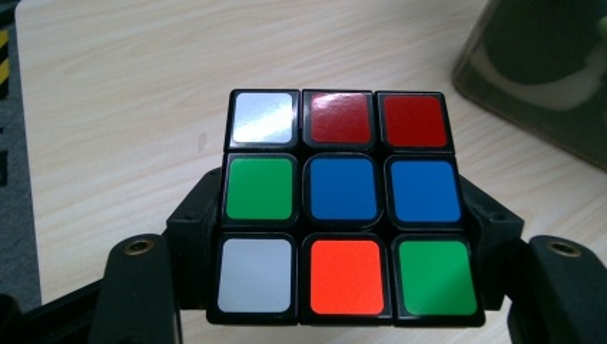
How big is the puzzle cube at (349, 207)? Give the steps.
True size ≈ 6.0 cm
Opposite edges: (221, 205), (464, 209)
Size in the image = √((464 − 221)² + (209 − 205)²) = 243 px
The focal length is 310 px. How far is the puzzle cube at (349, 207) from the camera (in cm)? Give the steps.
Depth = focal length × true size / size in the image = 310 × 6.0 / 243 = 7.7 cm
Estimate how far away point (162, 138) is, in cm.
22.6
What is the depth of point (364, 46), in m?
0.282
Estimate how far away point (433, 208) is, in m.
0.075
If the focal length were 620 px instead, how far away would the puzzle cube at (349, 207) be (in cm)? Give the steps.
Depth = focal length × true size / size in the image = 620 × 6.0 / 243 = 15.3 cm
